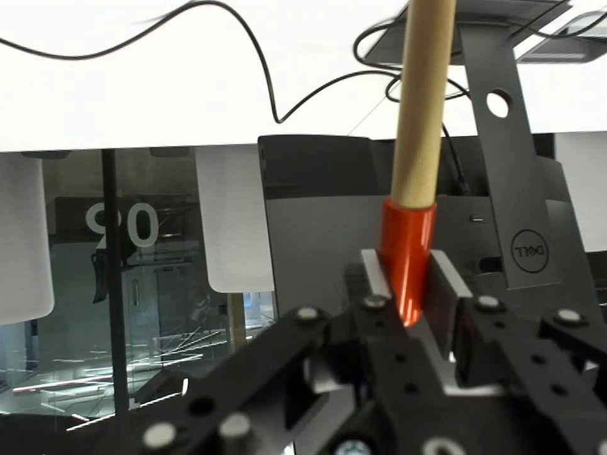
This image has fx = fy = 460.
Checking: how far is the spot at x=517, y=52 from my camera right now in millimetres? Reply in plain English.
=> That's 752 mm.
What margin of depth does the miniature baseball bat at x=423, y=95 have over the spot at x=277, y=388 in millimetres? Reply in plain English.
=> It's 49 mm deeper.
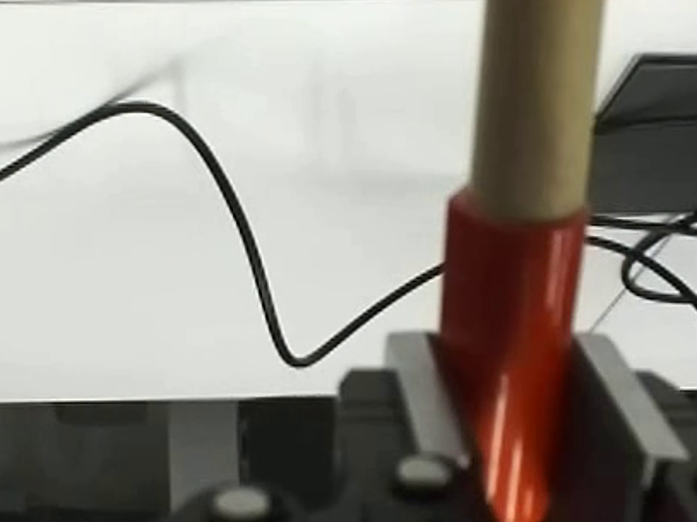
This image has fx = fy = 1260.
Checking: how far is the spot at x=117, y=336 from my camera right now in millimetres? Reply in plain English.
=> That's 1006 mm.
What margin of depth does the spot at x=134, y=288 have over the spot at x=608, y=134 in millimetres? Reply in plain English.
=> It's 211 mm deeper.
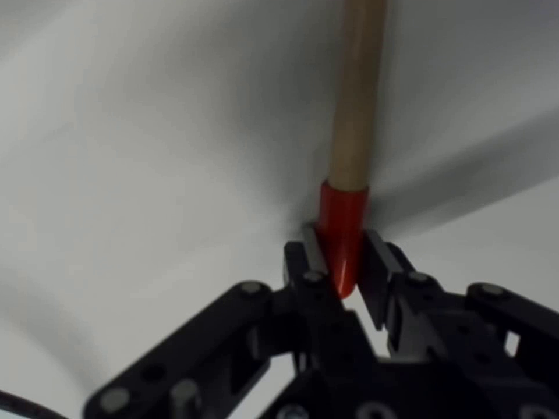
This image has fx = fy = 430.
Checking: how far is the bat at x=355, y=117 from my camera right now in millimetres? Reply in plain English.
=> That's 141 mm.
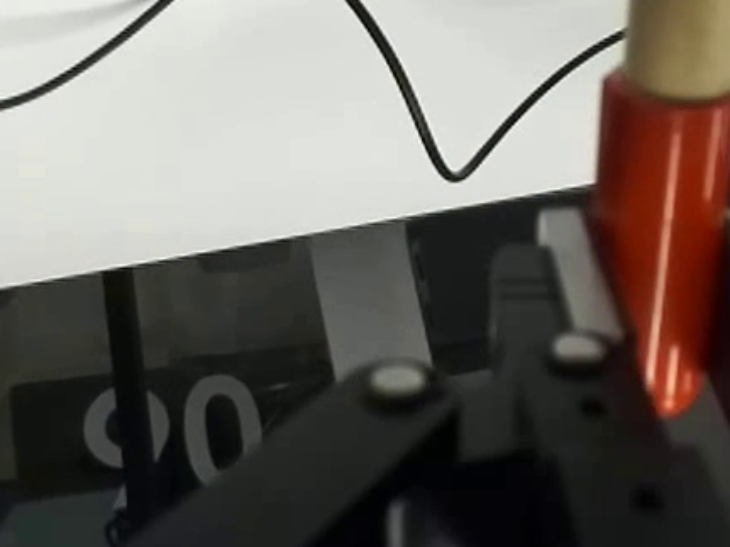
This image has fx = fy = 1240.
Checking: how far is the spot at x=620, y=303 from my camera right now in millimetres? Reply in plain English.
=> That's 146 mm.
